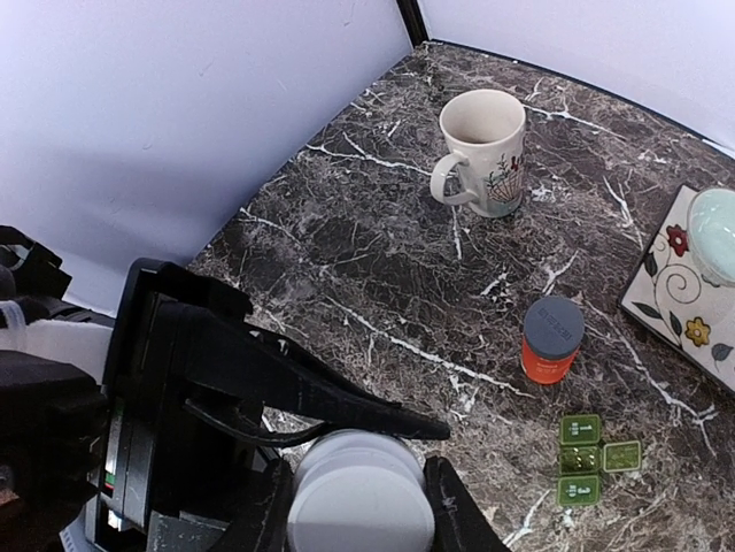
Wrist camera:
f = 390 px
From the camera, how far is the desk at pixel column 346, row 242?
A: 21.1 inches B: 10.6 inches C: 83.9 inches D: 42.1 inches
A: 21.1 inches
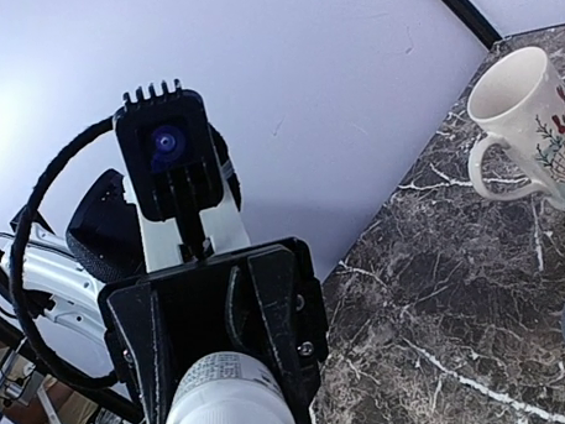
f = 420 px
From the camera, how far is pixel column 434, row 142?
A: 26.8 inches B: 18.9 inches C: 37.9 inches D: 13.4 inches
A: 26.8 inches
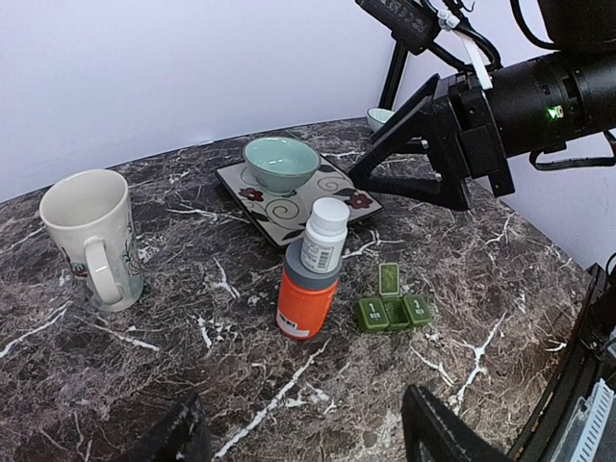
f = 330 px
From the camera, how far is the orange pill bottle at pixel column 313, row 274?
A: 4.8 inches B: 7.3 inches C: 16.4 inches D: 10.9 inches
D: 10.9 inches
